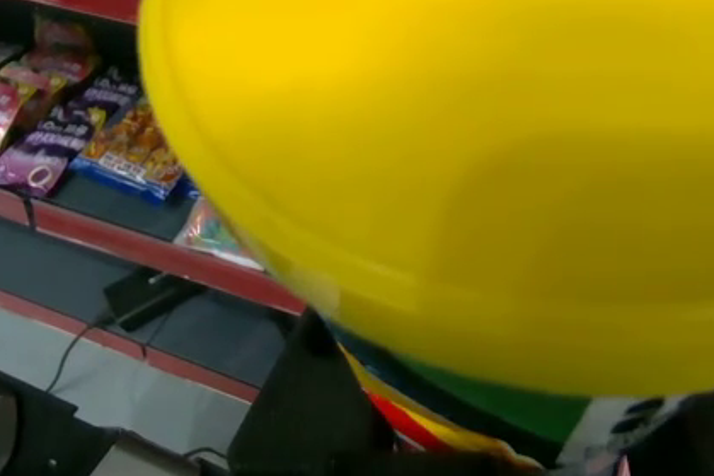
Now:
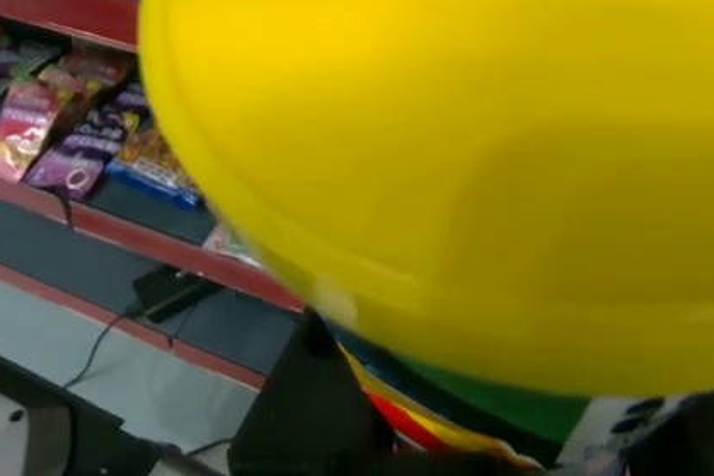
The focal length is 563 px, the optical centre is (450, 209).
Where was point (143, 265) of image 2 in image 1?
[114, 271]
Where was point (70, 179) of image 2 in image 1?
[32, 177]
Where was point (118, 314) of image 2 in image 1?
[88, 324]
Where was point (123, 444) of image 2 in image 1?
[75, 431]
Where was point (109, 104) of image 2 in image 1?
[75, 101]
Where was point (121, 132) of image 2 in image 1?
[87, 128]
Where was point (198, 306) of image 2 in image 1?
[174, 312]
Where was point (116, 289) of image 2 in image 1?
[85, 298]
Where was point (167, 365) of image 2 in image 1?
[144, 375]
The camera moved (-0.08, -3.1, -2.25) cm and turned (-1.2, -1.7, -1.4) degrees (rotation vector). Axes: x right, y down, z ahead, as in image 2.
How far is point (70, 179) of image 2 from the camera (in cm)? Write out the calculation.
In image 1: (32, 177)
Lens distortion: small
Without the rotation = (32, 177) rotated by (1.2, 1.7, 1.4) degrees = (58, 156)
Parallax in y = 156 − 179 = -23 px
Pixels from centre = 156 − 209 = -53 px
Depth = (focal length × move down − pixels from centre × move ahead) / parallax = (563 × (-3.1) − (-53) × (-2.25)) / (-23) = (-1745.3 − 119.25) / (-23) = -1864.55 / (-23) = 81.1 cm
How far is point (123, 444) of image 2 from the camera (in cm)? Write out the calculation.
In image 1: (75, 431)
Lens distortion: small
Without the rotation = (75, 431) rotated by (1.2, 1.7, 1.4) degrees = (96, 405)
Parallax in y = 405 − 444 = -39 px
Pixels from centre = 405 − 209 = 196 px
Depth = (focal length × move down − pixels from centre × move ahead) / parallax = (563 × (-3.1) − 196 × (-2.25)) / (-39) = (-1745.3 − (-441)) / (-39) = -1304.3 / (-39) = 33.4 cm
